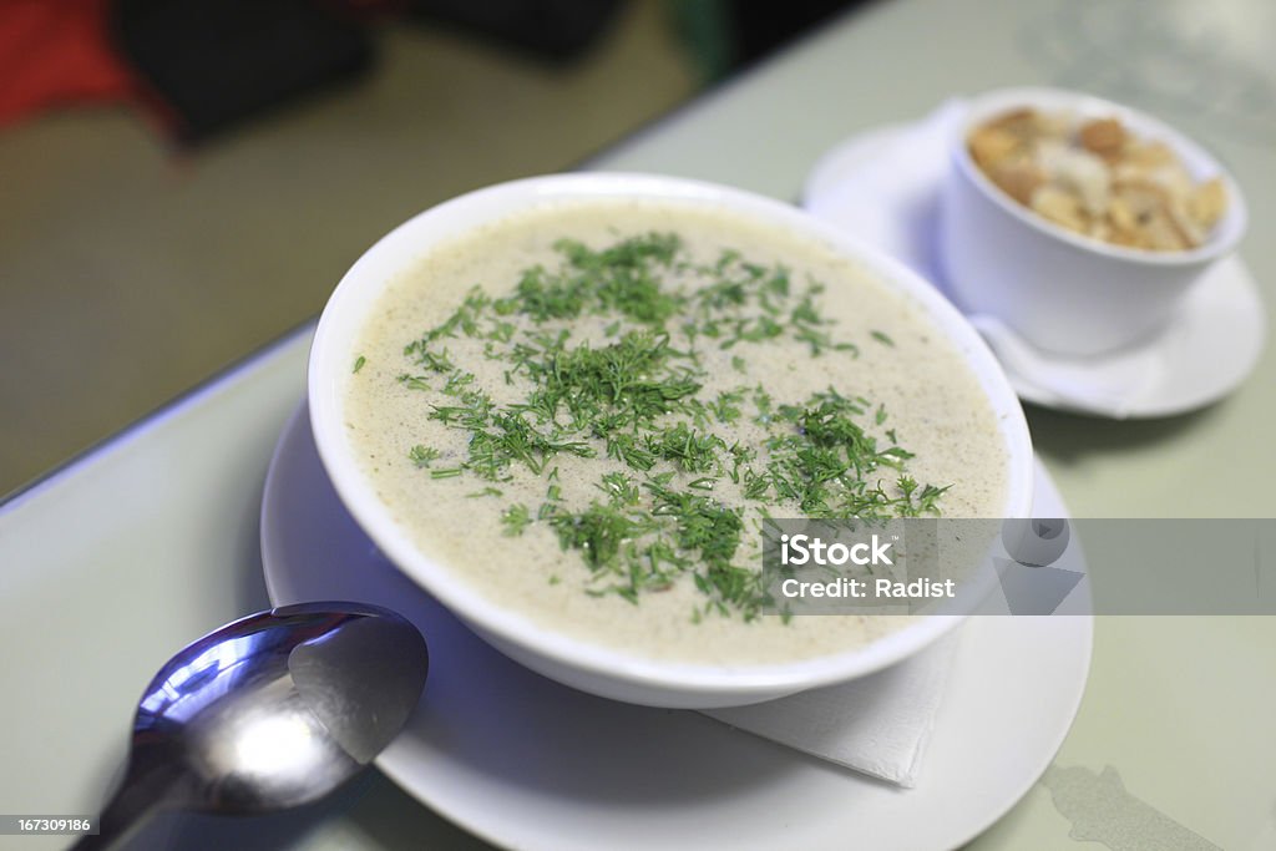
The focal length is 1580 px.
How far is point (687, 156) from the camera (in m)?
0.51
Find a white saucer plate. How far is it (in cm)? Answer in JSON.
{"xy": [1163, 358], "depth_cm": 44.0}
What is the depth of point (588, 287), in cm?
38.7
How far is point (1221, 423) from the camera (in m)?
0.43
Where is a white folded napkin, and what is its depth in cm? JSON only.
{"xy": [860, 715], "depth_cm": 33.1}
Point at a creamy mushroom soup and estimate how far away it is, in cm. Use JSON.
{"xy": [657, 421], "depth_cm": 35.3}
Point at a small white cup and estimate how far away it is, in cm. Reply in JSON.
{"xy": [1062, 259], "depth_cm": 42.0}
